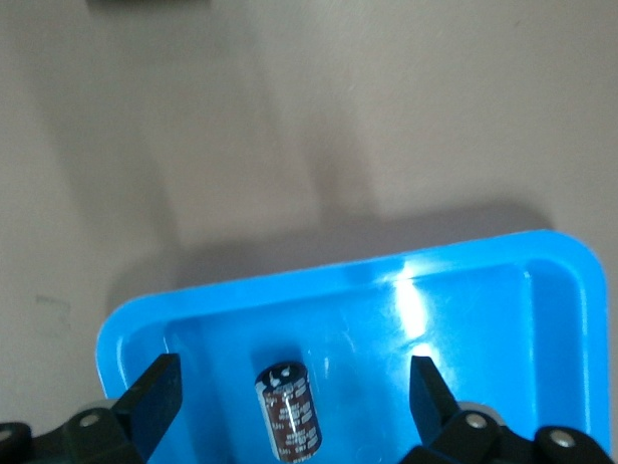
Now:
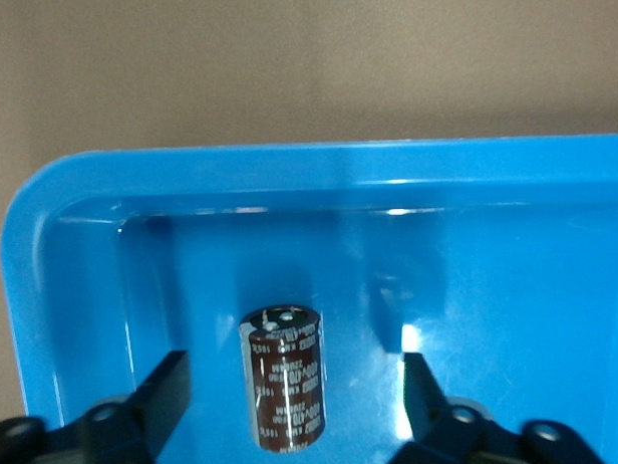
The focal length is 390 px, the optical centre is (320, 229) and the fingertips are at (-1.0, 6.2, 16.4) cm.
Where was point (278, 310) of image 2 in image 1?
[280, 368]
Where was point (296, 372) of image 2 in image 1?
[296, 411]
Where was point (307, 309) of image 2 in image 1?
[299, 365]
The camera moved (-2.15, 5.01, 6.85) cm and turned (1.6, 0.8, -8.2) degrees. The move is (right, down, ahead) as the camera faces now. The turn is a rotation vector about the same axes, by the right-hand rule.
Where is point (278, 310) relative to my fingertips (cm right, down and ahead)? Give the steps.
In image 1: (280, 368)
Lens distortion: small
Corrected for the turn = (280, 368) rotated by (-1.6, -0.8, 8.2) degrees = (254, 373)
Disparity in y = 373 - 310 = 63 px
Pixels from centre = 373 - 229 = 144 px
Depth = (focal length * move down - pixels from centre * move ahead) / disparity = (390 * 5.01 - 144 * 6.85) / 63 = (1953.9 - 986.4) / 63 = 967.5 / 63 = 15.4 cm
Right of the camera = (x - centre x) * depth / focal length = (278 - 320) * 15.4 / 390 = -1.7 cm
Down from the camera = (y - centre y) * depth / focal length = (310 - 229) * 15.4 / 390 = 3.2 cm
From the fingertips = (right, down, depth) - fingertips = (-1.7, 3.2, 15.4) - (-1.0, 6.2, 16.4) = (-0.7, -3.0, -1.0) cm
Would closing now pinch that exact spot? no
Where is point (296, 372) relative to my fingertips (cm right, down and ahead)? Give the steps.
In image 1: (296, 411)
Lens distortion: small
Corrected for the turn = (296, 411) rotated by (-1.6, -0.8, 8.2) degrees = (263, 419)
Disparity in y = 419 - 372 = 47 px
Pixels from centre = 419 - 229 = 190 px
Depth = (focal length * move down - pixels from centre * move ahead) / disparity = (390 * 5.01 - 190 * 6.85) / 47 = (1953.9 - 1301.5) / 47 = 652.4 / 47 = 13.9 cm
Right of the camera = (x - centre x) * depth / focal length = (296 - 320) * 13.9 / 390 = -0.9 cm
Down from the camera = (y - centre y) * depth / focal length = (372 - 229) * 13.9 / 390 = 5.1 cm
From the fingertips = (right, down, depth) - fingertips = (-0.9, 5.1, 13.9) - (-1.0, 6.2, 16.4) = (0.1, -1.1, -2.5) cm
Would closing now pinch that exact spot? maybe
